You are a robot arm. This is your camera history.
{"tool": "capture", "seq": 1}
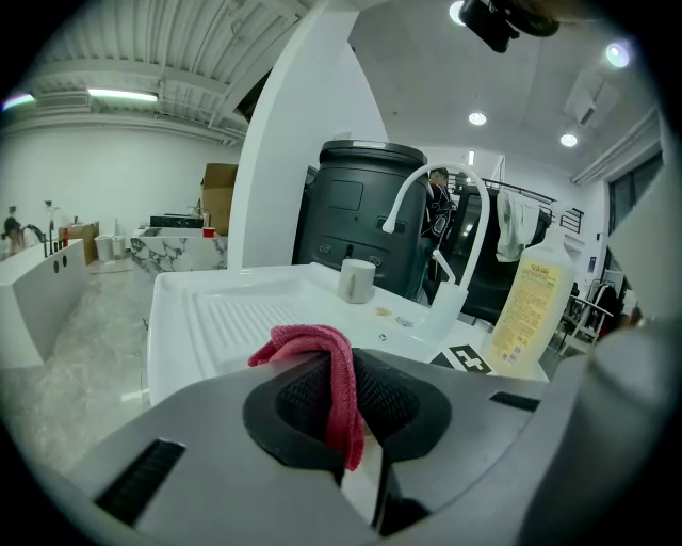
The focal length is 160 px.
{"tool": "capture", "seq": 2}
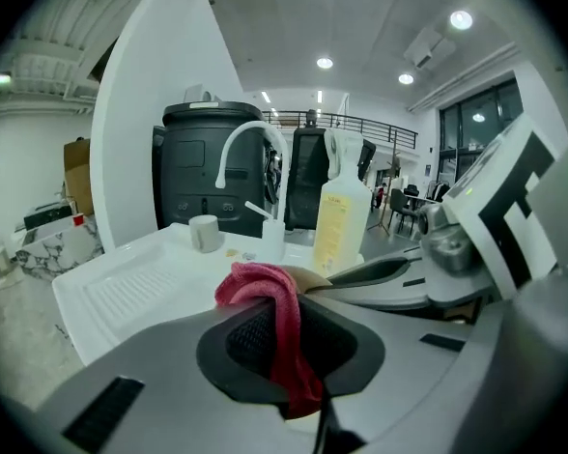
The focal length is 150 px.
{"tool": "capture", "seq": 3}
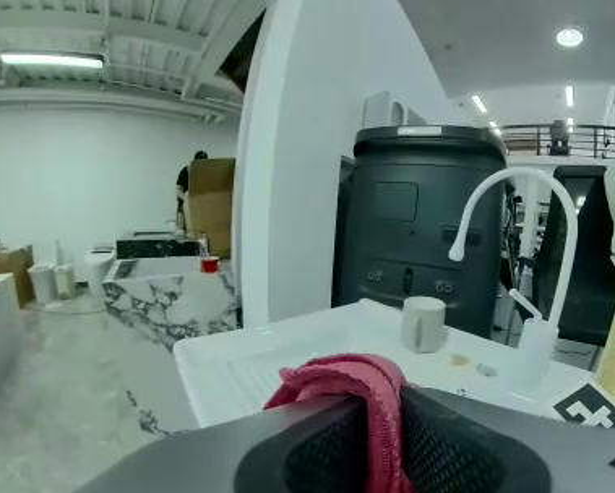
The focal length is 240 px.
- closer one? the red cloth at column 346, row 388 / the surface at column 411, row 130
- The red cloth at column 346, row 388, I think.
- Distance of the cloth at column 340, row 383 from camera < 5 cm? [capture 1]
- no
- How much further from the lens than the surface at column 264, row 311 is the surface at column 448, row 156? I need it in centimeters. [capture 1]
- Just about 344.7 cm.
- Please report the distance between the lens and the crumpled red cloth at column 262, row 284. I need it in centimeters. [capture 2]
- Around 10.1 cm.
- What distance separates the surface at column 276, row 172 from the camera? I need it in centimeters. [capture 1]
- 55.3 cm from the camera.
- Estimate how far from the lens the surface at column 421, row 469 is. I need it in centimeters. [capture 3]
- About 6.6 cm.
